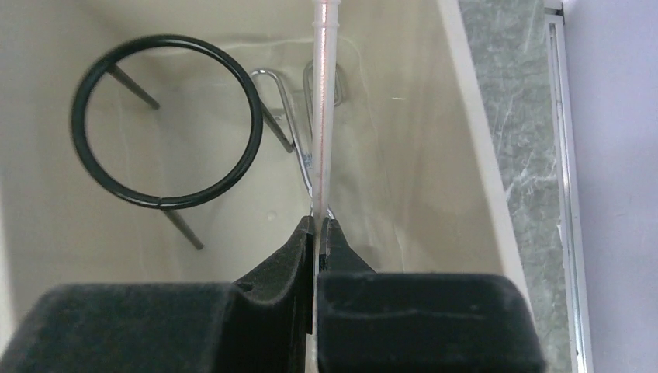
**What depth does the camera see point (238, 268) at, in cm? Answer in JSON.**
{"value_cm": 26.9}

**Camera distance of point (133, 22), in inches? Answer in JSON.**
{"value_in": 7.9}

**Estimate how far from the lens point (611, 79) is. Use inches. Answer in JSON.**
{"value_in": 13.6}

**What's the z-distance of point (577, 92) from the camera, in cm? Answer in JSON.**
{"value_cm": 38.1}

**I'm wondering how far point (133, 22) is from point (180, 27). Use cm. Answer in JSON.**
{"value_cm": 2.6}

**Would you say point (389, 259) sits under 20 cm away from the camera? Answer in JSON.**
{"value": false}

